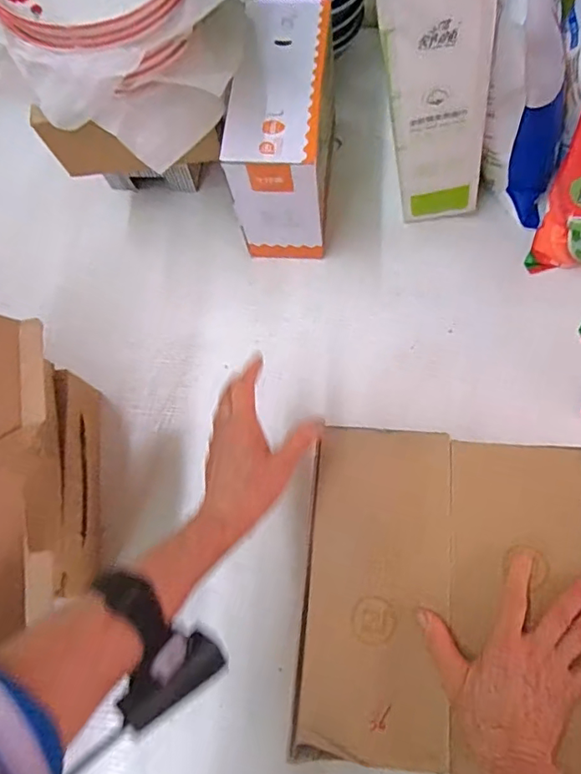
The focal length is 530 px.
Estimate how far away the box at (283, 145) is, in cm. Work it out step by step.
Endpoints: (277, 1), (277, 258)
Actual size ~ 31.1 cm
Size in the image = 258 - 1 = 257 px
Depth = focal length * actual size / size in the image = 530 * 31.1 / 257 = 64.1 cm
